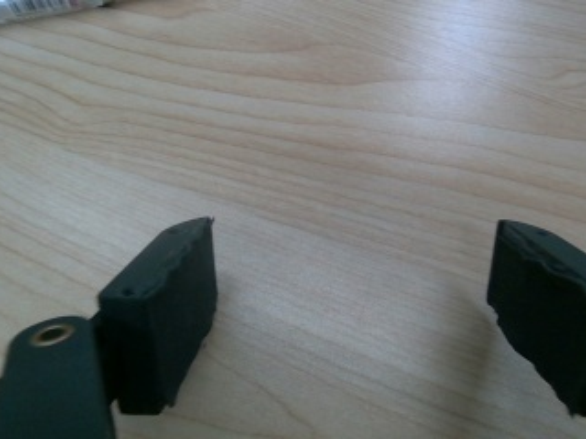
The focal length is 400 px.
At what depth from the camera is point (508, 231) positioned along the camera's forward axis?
84mm

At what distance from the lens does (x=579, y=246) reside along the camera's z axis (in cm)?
11.5

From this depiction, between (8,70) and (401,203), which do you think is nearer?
(401,203)

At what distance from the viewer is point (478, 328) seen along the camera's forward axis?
0.337ft

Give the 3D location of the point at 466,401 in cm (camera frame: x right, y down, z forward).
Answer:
(4.2, 4.5, 9.4)

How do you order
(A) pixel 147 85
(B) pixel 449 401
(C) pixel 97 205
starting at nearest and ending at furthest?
(B) pixel 449 401 < (C) pixel 97 205 < (A) pixel 147 85

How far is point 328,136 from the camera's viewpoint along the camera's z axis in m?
0.136

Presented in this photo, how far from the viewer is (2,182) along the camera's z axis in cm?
12.4

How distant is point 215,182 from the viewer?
0.411 feet

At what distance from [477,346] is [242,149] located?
91mm

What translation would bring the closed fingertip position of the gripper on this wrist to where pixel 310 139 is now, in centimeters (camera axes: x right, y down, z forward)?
(-1.0, -3.5, 2.3)

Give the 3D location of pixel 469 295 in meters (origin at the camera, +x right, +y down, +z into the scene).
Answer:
(0.049, 0.021, 0.107)

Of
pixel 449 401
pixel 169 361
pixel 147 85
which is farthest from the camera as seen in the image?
pixel 147 85

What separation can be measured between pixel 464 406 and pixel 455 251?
0.138 ft

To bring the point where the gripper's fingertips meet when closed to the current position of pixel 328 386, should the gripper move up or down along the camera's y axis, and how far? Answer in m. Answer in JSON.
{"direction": "down", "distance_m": 0.032}

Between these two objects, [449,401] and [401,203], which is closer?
[449,401]

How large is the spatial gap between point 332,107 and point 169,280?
0.096 meters

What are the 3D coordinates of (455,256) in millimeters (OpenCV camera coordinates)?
(47, 11, 113)

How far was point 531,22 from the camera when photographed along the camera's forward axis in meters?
0.172

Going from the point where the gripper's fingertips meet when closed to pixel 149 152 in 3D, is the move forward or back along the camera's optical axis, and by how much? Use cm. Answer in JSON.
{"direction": "forward", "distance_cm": 1.9}

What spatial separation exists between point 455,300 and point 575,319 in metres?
0.044

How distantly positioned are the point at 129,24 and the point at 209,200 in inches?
3.69

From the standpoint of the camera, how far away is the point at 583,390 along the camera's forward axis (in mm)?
62

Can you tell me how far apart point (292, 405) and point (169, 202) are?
0.221 ft

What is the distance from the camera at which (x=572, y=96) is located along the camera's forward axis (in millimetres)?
148

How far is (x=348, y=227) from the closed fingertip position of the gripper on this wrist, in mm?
9

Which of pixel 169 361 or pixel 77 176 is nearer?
pixel 169 361
